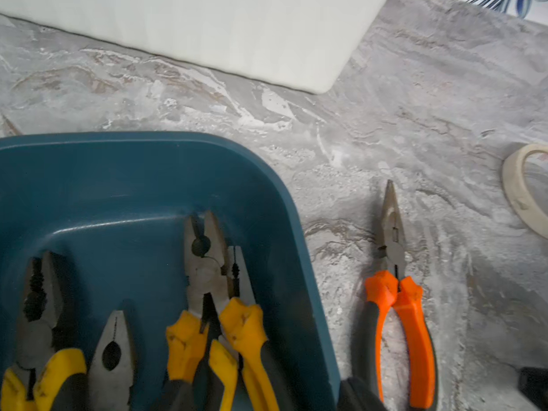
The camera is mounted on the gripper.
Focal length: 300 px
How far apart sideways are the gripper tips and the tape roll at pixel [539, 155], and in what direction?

0.285 meters right

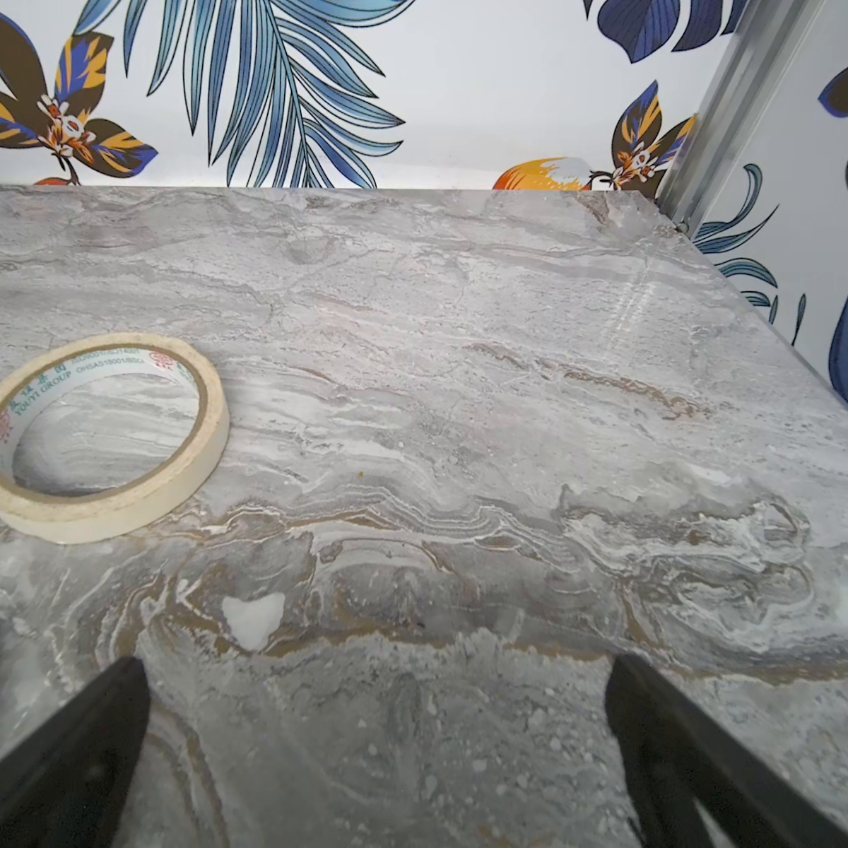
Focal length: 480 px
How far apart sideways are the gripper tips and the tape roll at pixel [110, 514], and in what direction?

0.099 meters left

